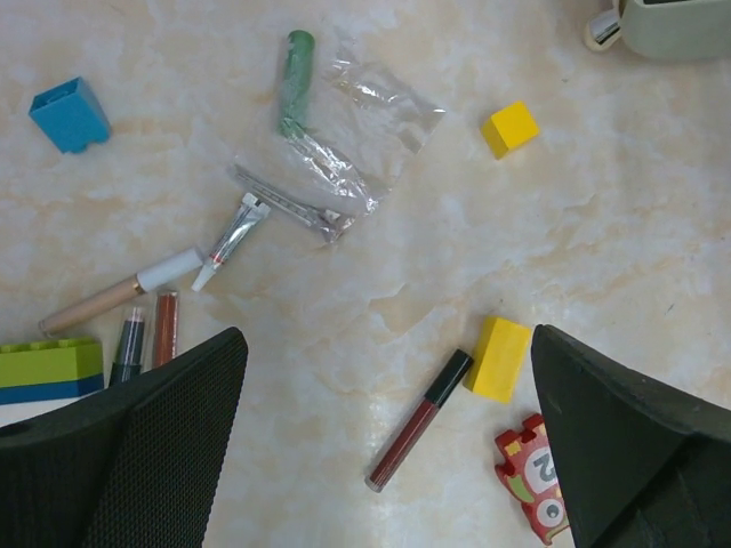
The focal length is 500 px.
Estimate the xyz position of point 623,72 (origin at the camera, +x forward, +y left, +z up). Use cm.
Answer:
(34.6, -18.6, 14.6)

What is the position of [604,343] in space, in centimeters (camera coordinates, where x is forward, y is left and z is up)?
(33.1, -16.5, -4.8)

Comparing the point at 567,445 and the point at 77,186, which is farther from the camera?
the point at 77,186

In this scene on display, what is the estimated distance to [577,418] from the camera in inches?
4.40

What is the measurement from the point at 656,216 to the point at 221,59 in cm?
32.1

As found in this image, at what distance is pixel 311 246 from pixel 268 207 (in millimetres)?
37

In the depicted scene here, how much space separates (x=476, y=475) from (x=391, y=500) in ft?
0.19

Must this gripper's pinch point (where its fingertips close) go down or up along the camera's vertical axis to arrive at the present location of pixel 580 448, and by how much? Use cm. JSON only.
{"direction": "down", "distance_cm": 2.0}

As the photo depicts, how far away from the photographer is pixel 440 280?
0.33m

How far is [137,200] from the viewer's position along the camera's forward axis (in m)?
0.33

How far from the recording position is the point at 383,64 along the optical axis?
1.110 ft

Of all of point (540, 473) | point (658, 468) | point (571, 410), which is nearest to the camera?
point (658, 468)

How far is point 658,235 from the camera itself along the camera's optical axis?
338 millimetres

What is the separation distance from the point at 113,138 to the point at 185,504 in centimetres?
29.3

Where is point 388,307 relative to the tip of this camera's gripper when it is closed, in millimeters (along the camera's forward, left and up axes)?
(179, -9, -3)

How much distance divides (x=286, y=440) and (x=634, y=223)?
0.28 metres

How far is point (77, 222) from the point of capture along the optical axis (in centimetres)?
32.5

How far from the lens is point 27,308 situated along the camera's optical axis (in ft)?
1.05

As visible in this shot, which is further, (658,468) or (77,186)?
(77,186)

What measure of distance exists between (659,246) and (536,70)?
152 millimetres

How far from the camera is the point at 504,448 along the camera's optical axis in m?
0.31

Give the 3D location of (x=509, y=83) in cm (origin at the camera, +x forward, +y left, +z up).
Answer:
(34.2, -10.2, 13.4)

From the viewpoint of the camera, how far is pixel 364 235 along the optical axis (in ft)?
1.09

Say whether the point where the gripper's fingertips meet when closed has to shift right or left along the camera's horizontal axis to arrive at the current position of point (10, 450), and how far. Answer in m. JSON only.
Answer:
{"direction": "left", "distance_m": 0.048}

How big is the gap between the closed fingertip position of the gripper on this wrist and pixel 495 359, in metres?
0.17

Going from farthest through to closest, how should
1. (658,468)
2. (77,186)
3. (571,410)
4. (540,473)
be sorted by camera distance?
(77,186)
(540,473)
(571,410)
(658,468)
